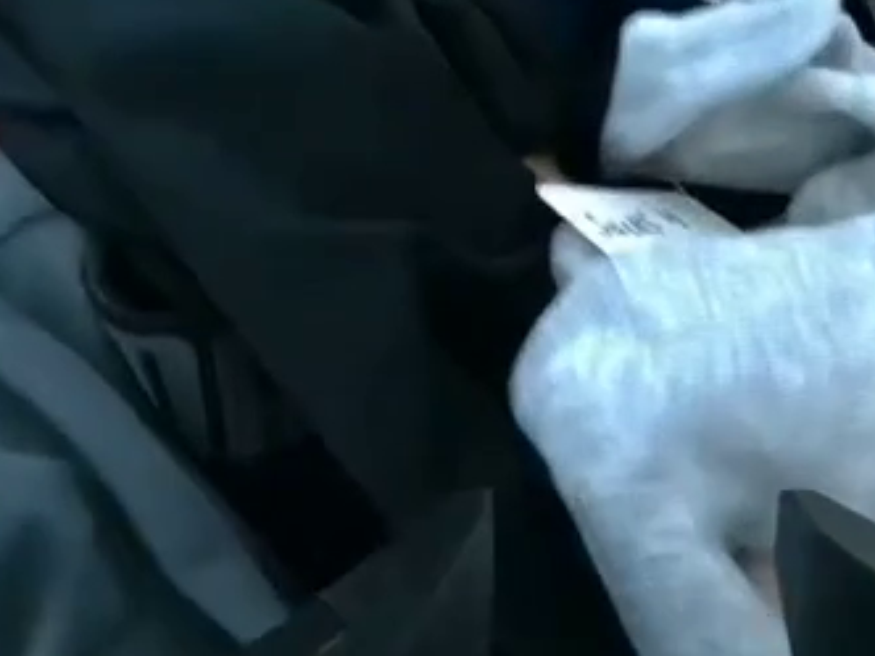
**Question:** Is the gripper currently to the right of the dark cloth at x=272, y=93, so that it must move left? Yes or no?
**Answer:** yes

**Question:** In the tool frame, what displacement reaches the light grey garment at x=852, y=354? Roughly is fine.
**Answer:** Shift 3 centimeters right, 2 centimeters up and 2 centimeters forward.

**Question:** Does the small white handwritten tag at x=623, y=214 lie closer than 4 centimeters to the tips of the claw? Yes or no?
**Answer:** no

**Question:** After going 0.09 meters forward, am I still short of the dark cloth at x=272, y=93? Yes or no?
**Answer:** no

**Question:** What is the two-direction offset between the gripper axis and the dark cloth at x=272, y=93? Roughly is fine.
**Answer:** Aligning the claw with the dark cloth at x=272, y=93 in the end effector's frame takes 5 centimeters left and 5 centimeters up.

